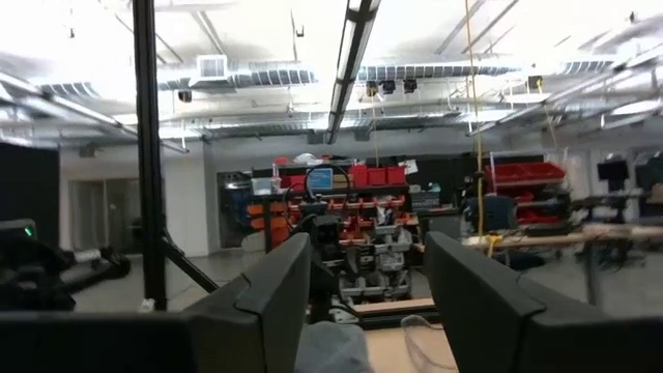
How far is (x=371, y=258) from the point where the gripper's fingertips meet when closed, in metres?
0.595

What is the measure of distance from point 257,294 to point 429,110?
493.6cm

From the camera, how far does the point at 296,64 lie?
12.468 feet

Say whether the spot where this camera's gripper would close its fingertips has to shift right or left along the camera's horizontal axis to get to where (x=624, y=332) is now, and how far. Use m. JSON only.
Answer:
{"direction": "right", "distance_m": 0.024}

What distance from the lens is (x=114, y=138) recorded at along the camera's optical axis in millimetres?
5066

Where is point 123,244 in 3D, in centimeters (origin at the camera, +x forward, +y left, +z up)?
(490.2, 311.5, -83.4)

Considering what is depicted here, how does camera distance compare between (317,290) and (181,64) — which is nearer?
(317,290)

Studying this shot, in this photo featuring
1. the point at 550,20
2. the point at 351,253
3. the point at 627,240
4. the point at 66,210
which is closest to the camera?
the point at 351,253

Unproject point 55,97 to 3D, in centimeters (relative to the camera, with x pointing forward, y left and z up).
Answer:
(392.6, 332.0, 107.4)

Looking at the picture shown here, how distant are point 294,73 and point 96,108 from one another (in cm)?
269.6

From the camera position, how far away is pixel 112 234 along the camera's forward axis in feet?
16.133

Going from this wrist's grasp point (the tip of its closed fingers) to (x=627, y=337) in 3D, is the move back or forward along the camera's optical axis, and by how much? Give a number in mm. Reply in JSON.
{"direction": "back", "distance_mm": 70}

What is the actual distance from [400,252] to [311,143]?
9.408ft

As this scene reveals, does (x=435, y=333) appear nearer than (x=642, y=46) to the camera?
Yes

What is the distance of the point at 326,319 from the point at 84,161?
5741mm

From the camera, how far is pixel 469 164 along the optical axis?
14.447ft

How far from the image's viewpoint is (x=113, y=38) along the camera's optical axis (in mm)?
3311

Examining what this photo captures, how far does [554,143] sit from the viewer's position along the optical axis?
489.4 centimetres

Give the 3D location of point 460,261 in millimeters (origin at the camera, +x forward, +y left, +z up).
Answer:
(80, -31, -18)

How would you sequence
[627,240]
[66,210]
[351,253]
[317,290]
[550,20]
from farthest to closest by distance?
[66,210] > [550,20] > [627,240] > [317,290] > [351,253]

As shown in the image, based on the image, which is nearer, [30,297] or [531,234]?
[30,297]

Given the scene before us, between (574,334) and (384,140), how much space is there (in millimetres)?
4888

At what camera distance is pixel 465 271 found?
0.076 meters

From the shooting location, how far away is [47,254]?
750mm

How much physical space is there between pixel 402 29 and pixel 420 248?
94.19 inches

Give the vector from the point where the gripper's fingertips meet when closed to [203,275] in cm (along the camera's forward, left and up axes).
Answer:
(63.5, 30.2, -17.7)

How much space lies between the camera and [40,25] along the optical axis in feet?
10.134
